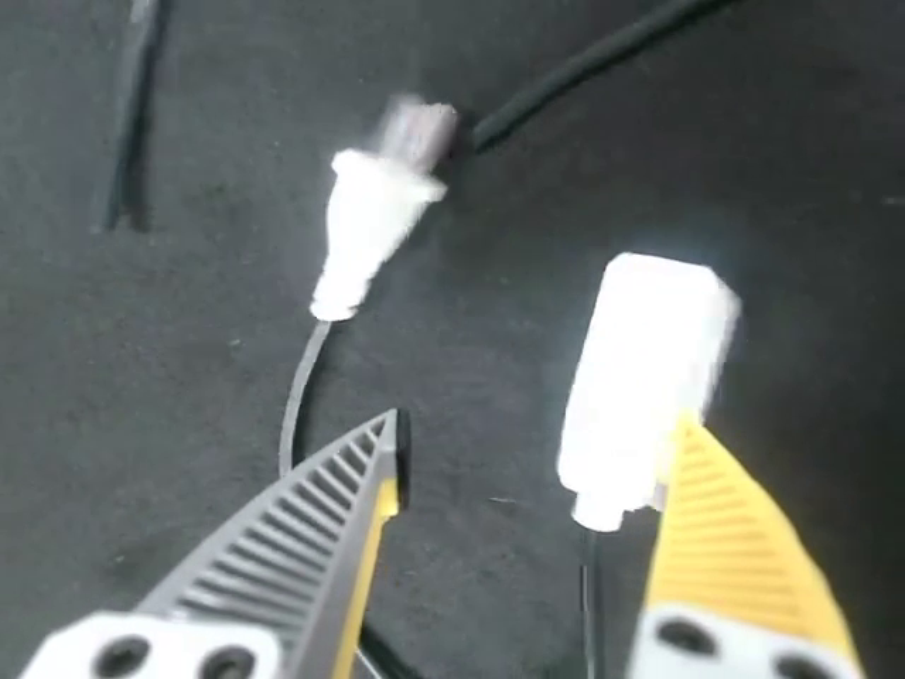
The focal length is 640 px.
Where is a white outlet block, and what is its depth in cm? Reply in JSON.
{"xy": [644, 374], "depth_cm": 13.5}
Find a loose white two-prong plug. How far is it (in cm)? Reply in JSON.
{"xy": [371, 228], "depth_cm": 14.6}
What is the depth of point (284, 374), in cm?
16.6
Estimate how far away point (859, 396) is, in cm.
15.0
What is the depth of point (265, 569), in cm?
8.7
